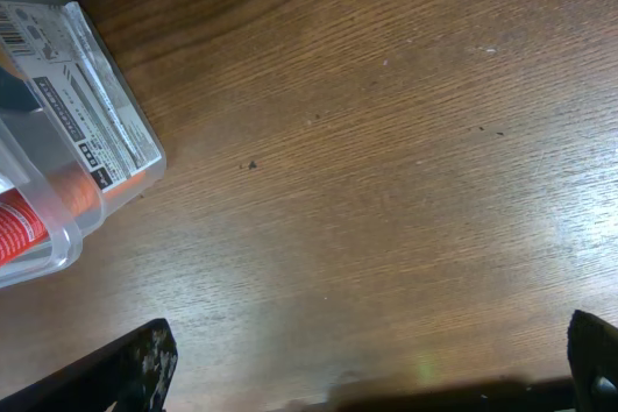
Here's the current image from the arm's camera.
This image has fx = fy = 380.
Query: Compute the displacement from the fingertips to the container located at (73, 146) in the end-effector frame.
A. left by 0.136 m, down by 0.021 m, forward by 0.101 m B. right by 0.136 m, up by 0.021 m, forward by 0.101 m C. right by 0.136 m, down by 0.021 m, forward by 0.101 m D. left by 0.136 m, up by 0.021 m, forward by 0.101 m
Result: D.
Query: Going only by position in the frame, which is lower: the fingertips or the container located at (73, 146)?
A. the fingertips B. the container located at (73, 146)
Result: A.
